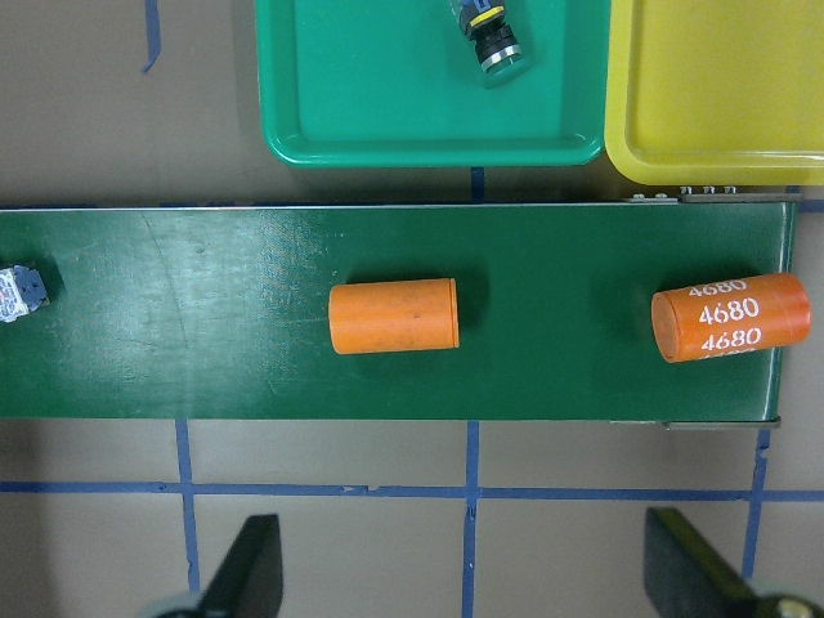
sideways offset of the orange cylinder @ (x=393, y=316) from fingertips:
Left by 0.026m
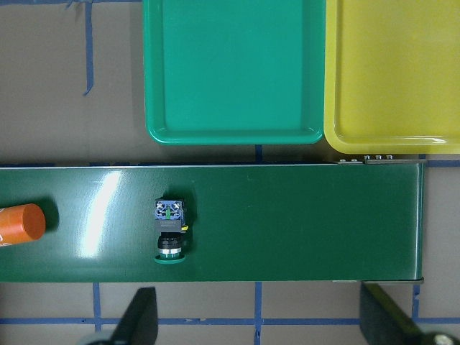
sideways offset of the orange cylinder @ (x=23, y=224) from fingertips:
Left by 0.264m
